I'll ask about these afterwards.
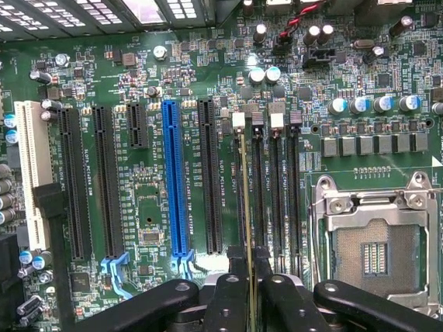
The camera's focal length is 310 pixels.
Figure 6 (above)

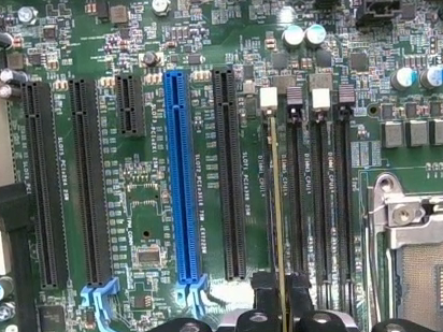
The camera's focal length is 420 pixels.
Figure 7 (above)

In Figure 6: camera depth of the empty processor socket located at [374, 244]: 17.7 centimeters
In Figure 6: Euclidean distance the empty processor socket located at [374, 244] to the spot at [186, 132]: 12.9 centimeters
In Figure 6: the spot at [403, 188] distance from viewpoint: 17.5 centimeters
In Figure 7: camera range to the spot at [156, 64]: 18.3 centimeters
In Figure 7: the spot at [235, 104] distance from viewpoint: 17.8 centimeters
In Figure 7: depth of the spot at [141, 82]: 18.2 centimeters
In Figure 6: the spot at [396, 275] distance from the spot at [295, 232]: 6.6 centimeters
